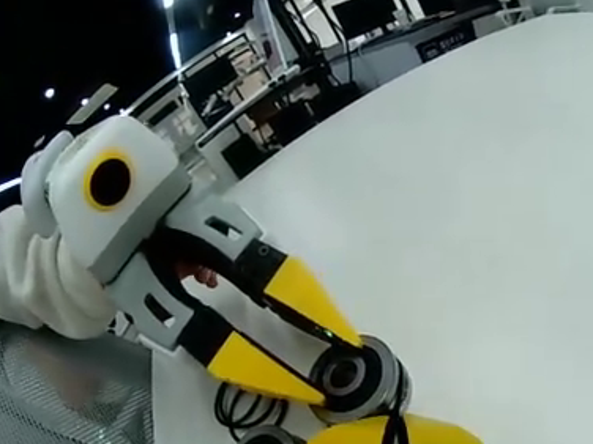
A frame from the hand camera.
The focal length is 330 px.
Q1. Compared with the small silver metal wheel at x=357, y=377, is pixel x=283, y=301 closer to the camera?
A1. No.

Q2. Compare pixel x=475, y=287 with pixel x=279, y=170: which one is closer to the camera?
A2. Pixel x=475, y=287.

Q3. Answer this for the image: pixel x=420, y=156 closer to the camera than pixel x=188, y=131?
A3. Yes.

